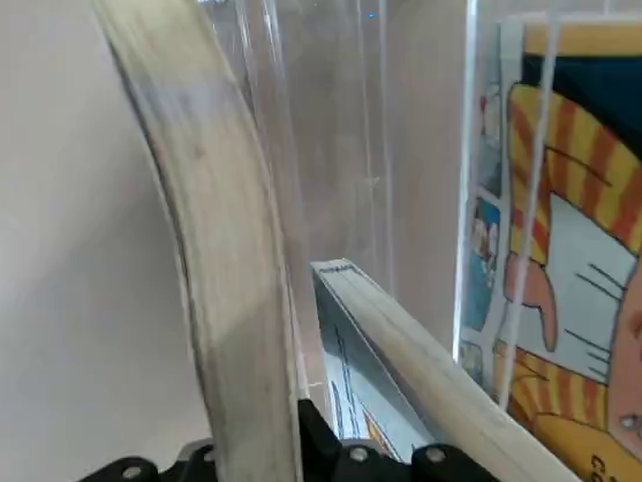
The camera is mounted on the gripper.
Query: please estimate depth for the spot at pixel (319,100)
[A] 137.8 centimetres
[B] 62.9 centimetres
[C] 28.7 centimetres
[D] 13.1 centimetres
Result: [C]
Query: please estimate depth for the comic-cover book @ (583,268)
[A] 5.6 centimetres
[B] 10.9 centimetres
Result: [B]
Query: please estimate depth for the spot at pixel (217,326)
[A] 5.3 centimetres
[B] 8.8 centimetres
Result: [B]
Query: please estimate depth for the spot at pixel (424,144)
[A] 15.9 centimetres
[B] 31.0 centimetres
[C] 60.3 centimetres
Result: [B]
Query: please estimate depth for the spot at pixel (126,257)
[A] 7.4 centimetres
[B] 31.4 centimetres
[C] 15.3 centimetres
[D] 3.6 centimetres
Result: [B]
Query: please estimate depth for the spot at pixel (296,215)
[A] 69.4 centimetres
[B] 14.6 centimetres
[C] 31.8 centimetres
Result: [C]
